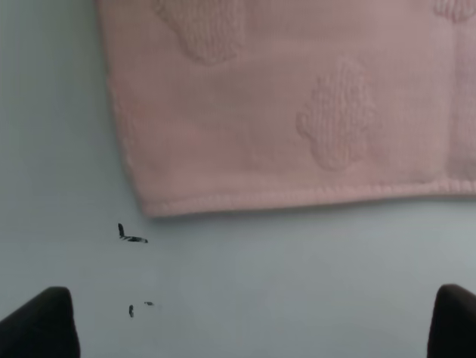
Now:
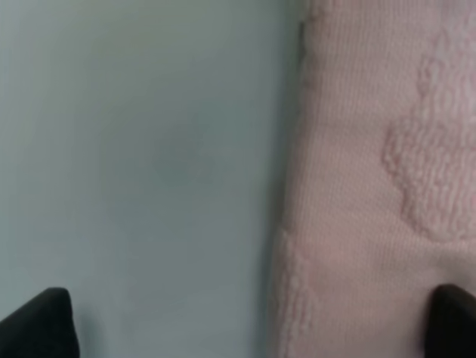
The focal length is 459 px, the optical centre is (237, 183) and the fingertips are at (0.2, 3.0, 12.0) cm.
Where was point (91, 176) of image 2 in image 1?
out of view
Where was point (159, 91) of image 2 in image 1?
out of view
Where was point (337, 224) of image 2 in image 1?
[137, 62]
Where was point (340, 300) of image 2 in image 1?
[151, 117]
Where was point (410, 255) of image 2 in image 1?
[194, 78]
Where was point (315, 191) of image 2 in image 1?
[115, 40]
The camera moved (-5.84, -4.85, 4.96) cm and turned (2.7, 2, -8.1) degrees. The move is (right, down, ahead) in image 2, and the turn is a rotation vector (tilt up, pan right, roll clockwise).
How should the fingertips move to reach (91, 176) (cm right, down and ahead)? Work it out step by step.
Match in image 1: out of view, so can't triangulate
Depth ~ 12.5 cm
Right of the camera = (x - centre x) * depth / focal length = (91 - 237) * 12.5 / 459 = -4.0 cm
Down from the camera = (y - centre y) * depth / focal length = (176 - 183) * 12.5 / 459 = -0.2 cm
Offset = (right, down, depth) - fingertips = (-4.0, -0.2, 12.5) - (0.2, 3.0, 12.0) = (-4.2, -3.2, 0.5) cm
Between the fingers? no
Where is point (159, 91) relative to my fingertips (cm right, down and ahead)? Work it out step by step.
Match in image 1: out of view, so can't triangulate
Depth ~ 11.6 cm
Right of the camera = (x - centre x) * depth / focal length = (159 - 237) * 11.6 / 459 = -2.0 cm
Down from the camera = (y - centre y) * depth / focal length = (91 - 183) * 11.6 / 459 = -2.3 cm
Offset = (right, down, depth) - fingertips = (-2.0, -2.3, 11.6) - (0.2, 3.0, 12.0) = (-2.2, -5.3, -0.4) cm
Between the fingers? no
